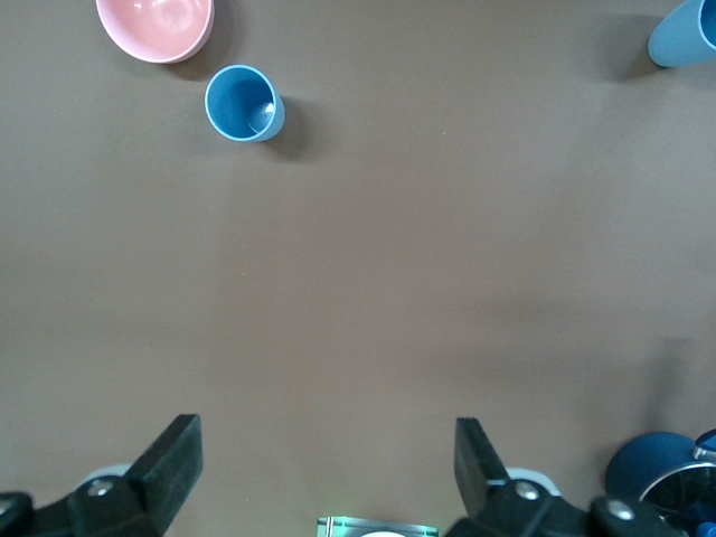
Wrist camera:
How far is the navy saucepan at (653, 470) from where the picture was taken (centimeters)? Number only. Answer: 59.2
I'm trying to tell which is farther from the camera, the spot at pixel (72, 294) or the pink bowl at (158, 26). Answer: spot at pixel (72, 294)
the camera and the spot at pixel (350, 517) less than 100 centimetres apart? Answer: Yes
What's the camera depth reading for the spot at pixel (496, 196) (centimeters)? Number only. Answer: 58.6
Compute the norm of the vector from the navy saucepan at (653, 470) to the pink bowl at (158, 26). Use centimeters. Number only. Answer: 88.4
